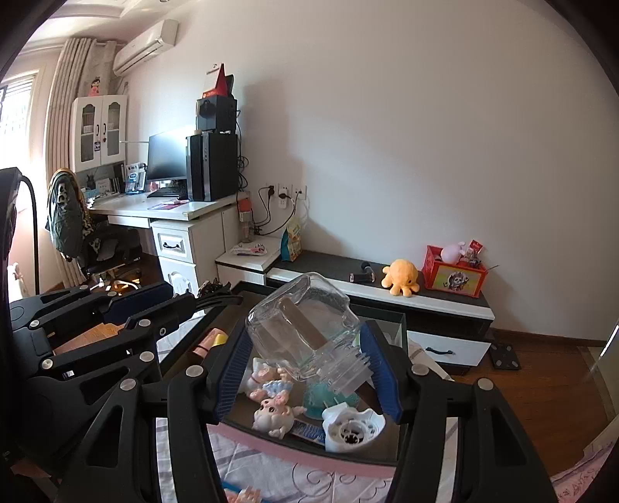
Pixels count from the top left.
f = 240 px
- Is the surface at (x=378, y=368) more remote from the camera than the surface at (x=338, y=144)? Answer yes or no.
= no
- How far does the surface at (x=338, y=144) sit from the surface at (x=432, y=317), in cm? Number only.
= 101
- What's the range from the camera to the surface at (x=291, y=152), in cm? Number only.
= 125
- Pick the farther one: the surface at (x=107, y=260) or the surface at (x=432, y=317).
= surface at (x=107, y=260)
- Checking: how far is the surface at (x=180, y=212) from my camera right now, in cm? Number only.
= 99
